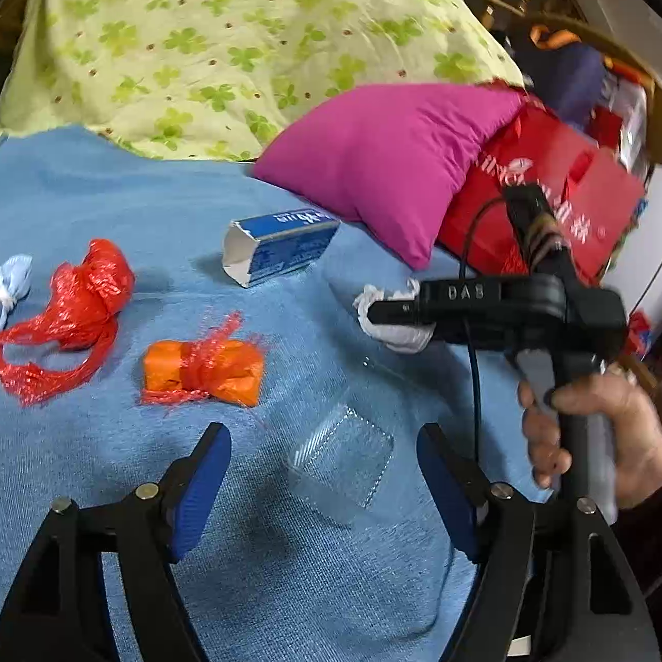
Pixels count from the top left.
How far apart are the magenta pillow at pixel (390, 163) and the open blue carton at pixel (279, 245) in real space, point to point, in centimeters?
25.2 cm
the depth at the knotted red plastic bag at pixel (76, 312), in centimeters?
14.6 cm
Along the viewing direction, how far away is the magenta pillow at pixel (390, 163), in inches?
14.5 in
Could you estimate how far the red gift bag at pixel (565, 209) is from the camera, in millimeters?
351 mm
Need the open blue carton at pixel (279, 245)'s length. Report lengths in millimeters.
100 mm
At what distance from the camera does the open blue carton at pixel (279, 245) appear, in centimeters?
23.0 cm
